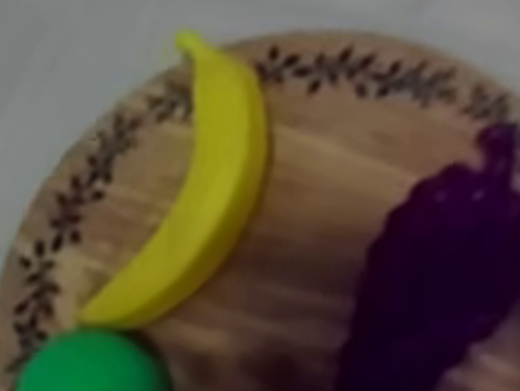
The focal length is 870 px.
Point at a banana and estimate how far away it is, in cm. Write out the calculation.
Location: (186, 249)
Edges: (145, 322), (237, 58)
Apparent size = sqrt((237 - 145)^2 + (322 - 58)^2) = 280 px
Physical size ≈ 12.6 cm
Distance from the camera = focal length * physical size / apparent size = 870 * 12.6 / 280 = 39.1 cm
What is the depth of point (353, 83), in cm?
38.7
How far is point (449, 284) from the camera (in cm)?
31.9
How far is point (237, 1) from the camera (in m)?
0.43
